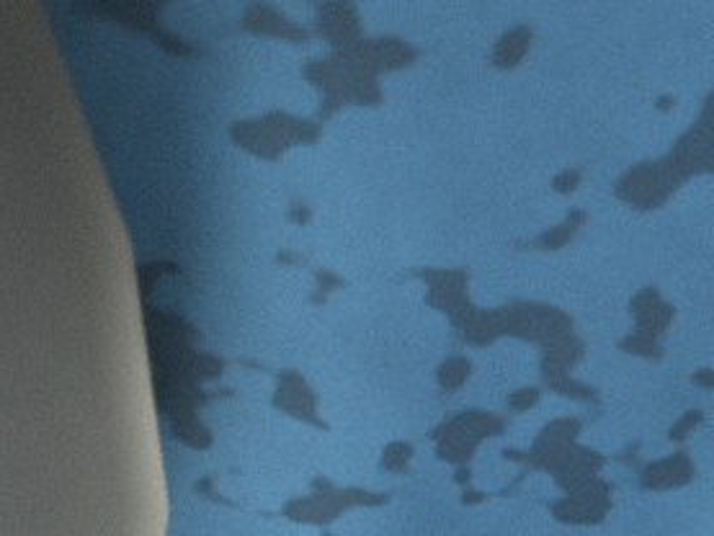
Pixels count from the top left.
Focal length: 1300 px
Distance of the surface at x=532, y=212 from the lens, in centimeters?
Answer: 8.6 cm
Distance of the surface at x=145, y=191 from the lens, in centimeters?
Answer: 8.7 cm
Distance of the surface at x=684, y=501 from the lens, in centimeters?
Answer: 10.5 cm
Distance of the surface at x=78, y=163 from the lens, in centimeters?
Answer: 6.6 cm
Distance of the surface at x=403, y=354 from the lens, in centimeters?
Answer: 9.6 cm
